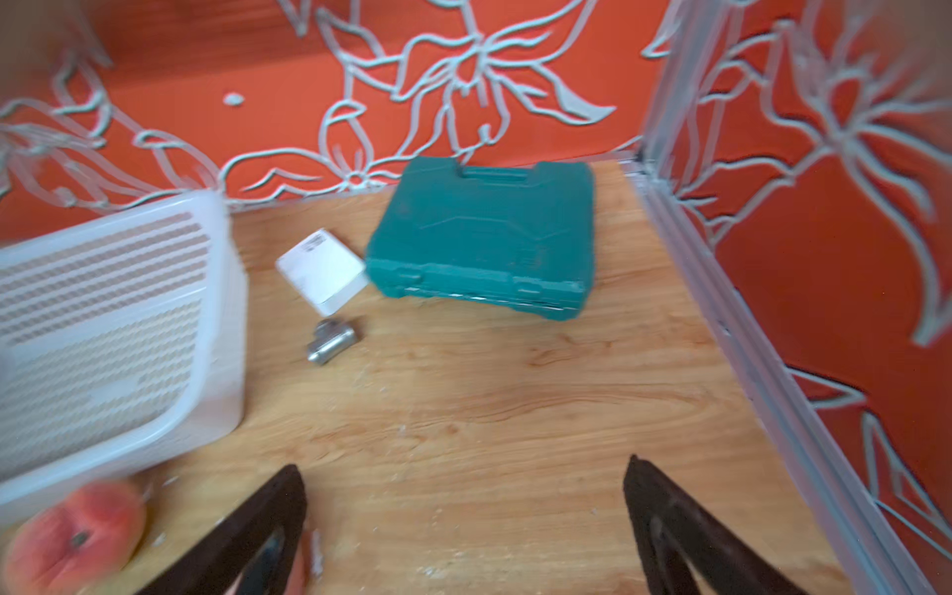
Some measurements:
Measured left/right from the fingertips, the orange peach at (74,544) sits 0.276 m left.
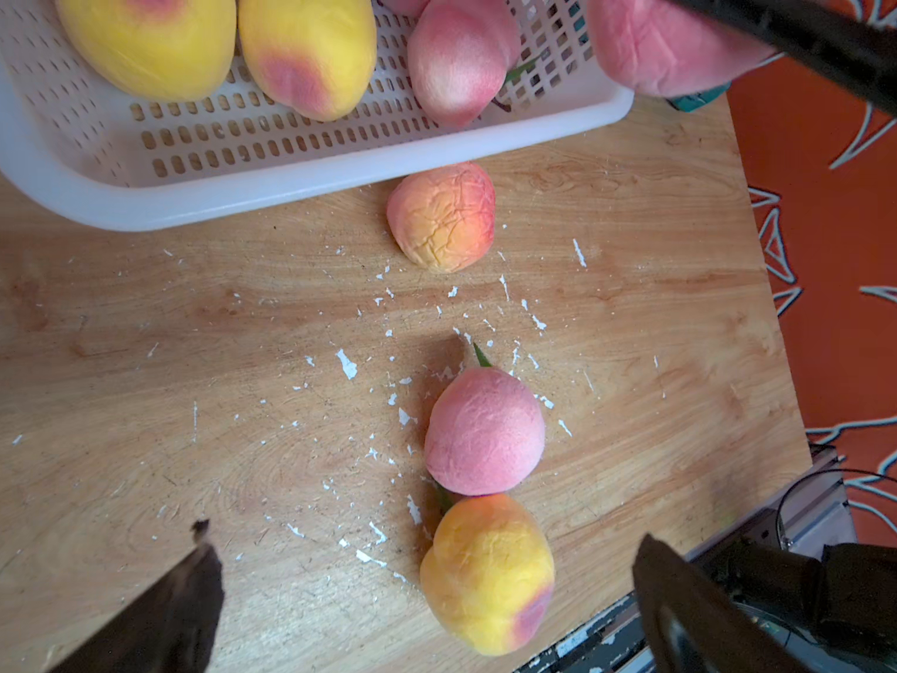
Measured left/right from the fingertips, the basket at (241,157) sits 0.109 m left.
